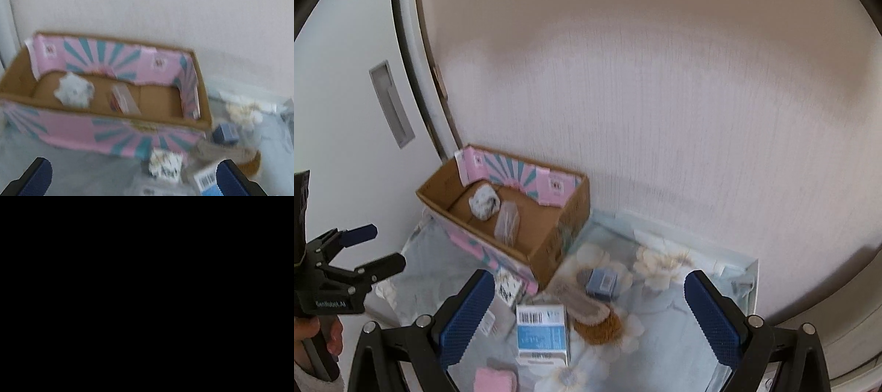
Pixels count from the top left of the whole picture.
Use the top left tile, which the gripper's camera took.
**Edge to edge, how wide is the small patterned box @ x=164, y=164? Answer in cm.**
5.2 cm

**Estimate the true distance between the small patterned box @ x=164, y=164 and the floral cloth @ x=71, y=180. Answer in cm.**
14.9 cm

